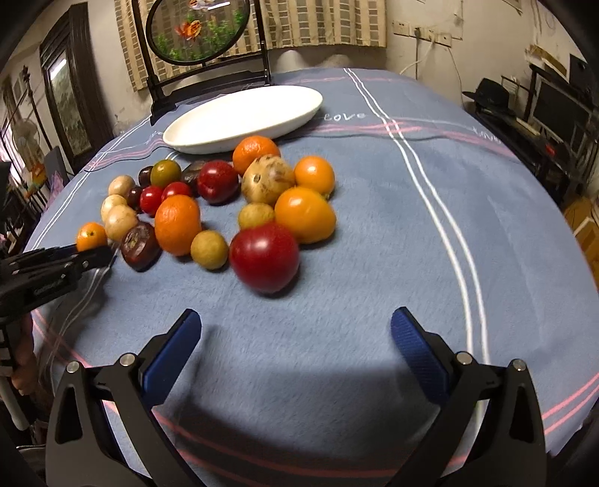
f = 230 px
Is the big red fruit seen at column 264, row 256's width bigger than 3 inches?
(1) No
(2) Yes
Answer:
(1) No
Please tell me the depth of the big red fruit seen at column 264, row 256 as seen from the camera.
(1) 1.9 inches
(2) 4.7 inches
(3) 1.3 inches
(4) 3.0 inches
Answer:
(2) 4.7 inches
